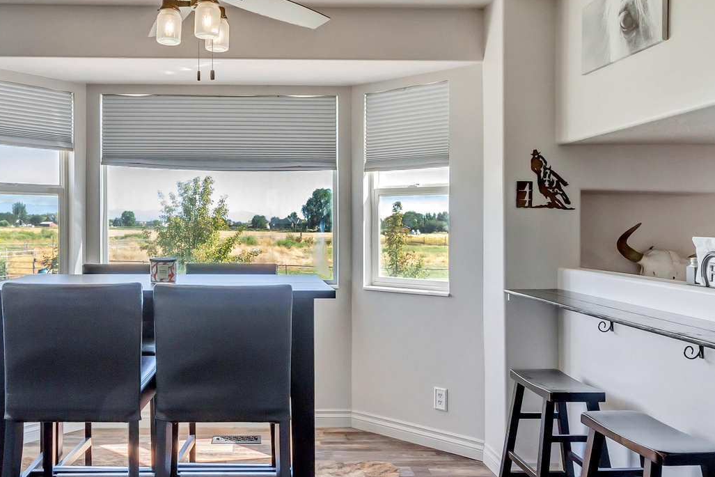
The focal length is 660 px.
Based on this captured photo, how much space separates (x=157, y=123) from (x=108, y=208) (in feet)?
2.15

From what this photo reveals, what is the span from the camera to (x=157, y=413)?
2060 mm

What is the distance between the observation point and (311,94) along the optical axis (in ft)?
14.0

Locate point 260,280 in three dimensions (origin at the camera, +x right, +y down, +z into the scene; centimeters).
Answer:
(-40, 17, 260)

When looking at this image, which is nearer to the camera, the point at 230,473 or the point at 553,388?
the point at 230,473

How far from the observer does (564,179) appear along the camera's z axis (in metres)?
3.54

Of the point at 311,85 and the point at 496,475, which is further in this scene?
the point at 311,85

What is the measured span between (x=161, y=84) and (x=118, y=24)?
2.14 feet

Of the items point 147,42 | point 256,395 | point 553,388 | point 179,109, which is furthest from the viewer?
point 179,109

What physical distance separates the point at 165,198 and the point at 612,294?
2720 mm

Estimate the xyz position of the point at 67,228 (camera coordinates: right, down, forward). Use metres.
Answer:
(-1.90, -0.07, 4.05)

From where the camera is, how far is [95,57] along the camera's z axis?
3.48 metres

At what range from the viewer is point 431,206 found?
4107 mm

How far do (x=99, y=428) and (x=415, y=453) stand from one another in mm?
2004

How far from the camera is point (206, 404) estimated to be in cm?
208

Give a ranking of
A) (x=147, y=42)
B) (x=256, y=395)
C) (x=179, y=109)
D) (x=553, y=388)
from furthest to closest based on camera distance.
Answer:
(x=179, y=109)
(x=147, y=42)
(x=553, y=388)
(x=256, y=395)

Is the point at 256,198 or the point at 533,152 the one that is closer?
the point at 533,152

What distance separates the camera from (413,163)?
13.3ft

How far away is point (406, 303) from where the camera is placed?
4.11 meters

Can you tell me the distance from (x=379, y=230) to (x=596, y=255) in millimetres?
1272

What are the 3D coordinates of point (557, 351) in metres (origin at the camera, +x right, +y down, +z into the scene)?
(1.01, 0.58, 3.59)

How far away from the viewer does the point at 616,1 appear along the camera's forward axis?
2.95 meters

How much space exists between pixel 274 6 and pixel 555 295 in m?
1.89
